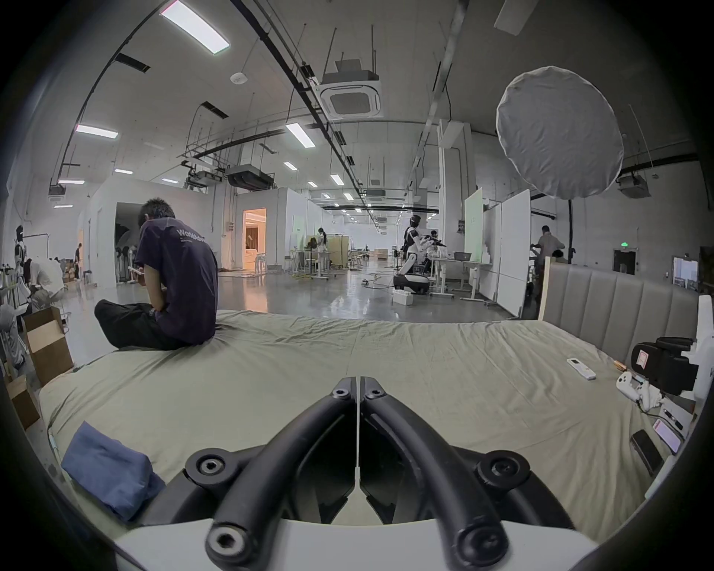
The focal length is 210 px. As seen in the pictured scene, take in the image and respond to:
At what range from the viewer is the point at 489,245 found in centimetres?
354.3

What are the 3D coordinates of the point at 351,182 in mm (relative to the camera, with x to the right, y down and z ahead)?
(-204, -3759, 7056)

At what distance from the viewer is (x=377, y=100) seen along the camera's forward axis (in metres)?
2.46

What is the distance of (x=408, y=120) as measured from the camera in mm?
4872

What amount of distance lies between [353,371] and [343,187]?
768.1 cm

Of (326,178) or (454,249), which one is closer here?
(454,249)

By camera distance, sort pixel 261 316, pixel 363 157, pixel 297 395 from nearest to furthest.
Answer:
pixel 297 395 → pixel 261 316 → pixel 363 157

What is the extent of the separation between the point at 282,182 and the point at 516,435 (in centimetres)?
839.1

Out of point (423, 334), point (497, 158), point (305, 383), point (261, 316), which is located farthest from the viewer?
point (497, 158)

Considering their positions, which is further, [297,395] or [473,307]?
[473,307]

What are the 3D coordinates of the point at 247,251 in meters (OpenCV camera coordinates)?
(-3.879, -1.255, 6.796)

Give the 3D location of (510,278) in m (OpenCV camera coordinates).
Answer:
(2.321, -0.126, 2.678)

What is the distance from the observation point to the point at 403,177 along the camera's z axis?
22.962 ft

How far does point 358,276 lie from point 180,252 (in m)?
5.41

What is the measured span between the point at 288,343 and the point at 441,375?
1.778 ft

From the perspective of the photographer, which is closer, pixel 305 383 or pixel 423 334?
pixel 305 383

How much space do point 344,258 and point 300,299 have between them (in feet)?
11.23

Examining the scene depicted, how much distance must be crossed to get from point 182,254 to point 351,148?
7389 millimetres

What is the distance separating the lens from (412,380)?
53.5cm

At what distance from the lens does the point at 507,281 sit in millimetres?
2786

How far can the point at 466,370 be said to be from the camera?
0.57 m

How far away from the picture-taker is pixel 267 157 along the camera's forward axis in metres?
6.13

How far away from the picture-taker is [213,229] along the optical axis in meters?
6.11
